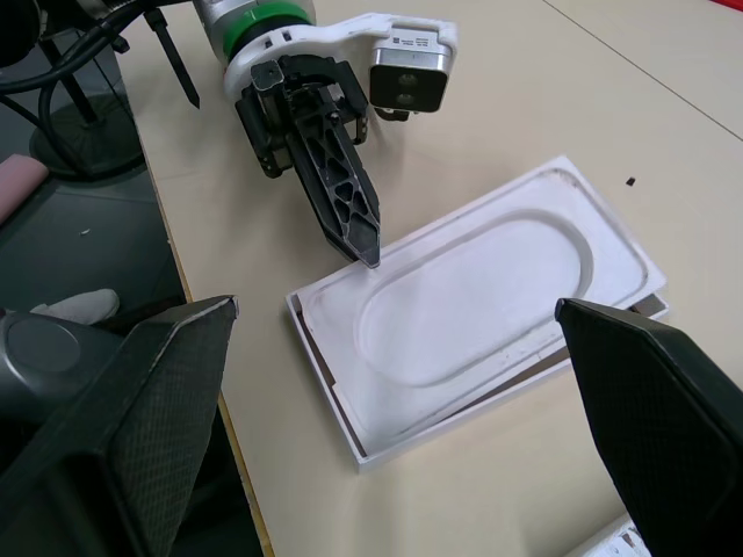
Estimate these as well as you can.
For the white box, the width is 96 millimeters.
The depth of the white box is 225 millimeters.
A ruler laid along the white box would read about 172 millimeters.
